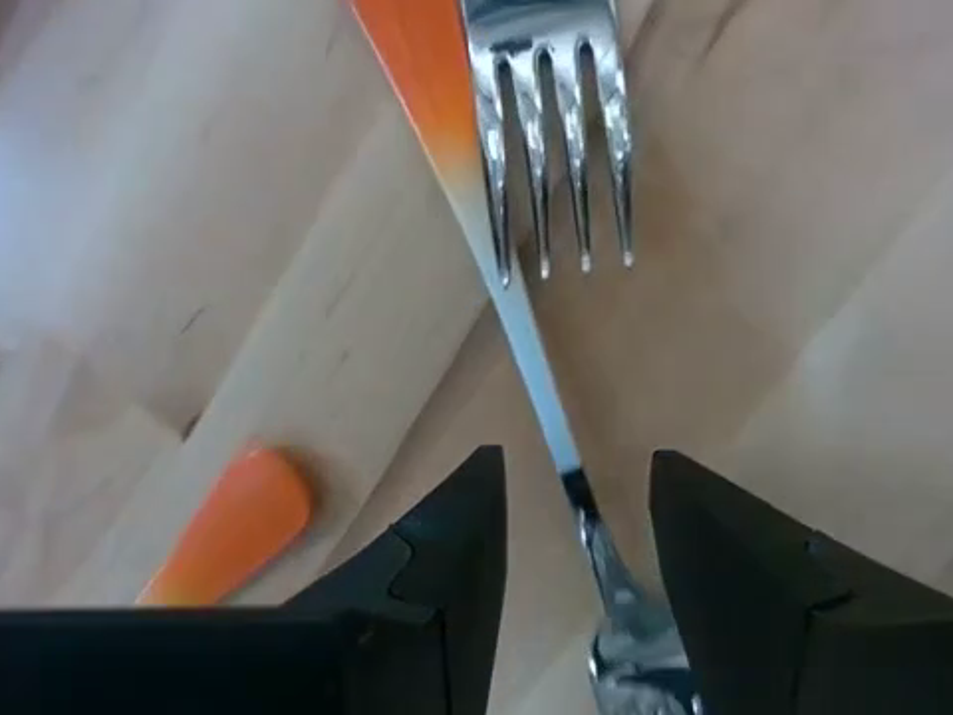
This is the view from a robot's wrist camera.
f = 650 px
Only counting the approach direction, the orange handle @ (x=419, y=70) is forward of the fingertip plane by 3 centimeters.
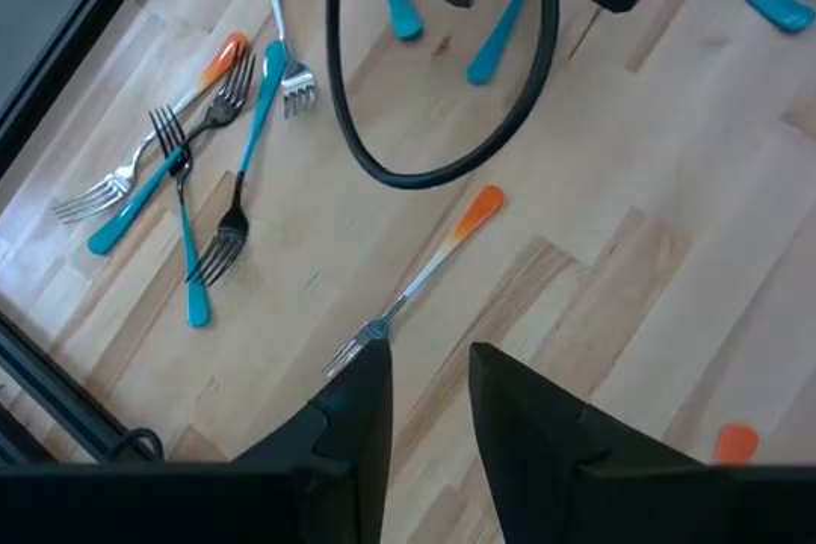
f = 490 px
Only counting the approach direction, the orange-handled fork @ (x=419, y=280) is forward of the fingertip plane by 22 centimeters.
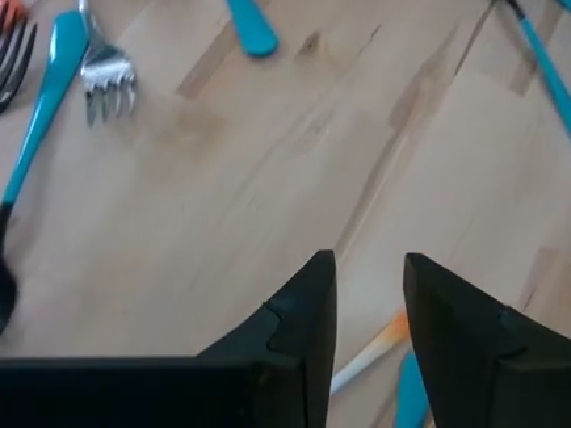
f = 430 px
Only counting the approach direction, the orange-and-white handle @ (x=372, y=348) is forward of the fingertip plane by 8 centimeters.
